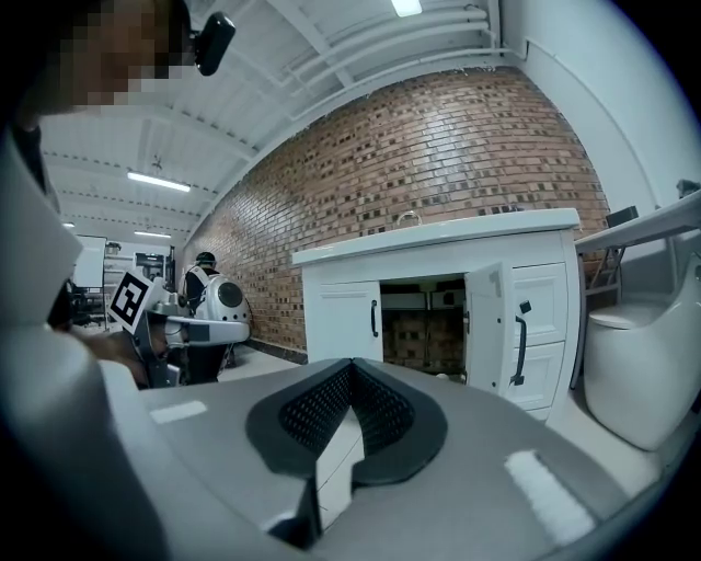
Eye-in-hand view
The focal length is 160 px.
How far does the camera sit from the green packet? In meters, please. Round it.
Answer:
Not visible
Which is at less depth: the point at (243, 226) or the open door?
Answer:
The open door
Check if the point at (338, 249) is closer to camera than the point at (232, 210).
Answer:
Yep
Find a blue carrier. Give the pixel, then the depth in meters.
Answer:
Blue carrier not visible
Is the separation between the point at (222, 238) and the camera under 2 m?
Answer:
Nope
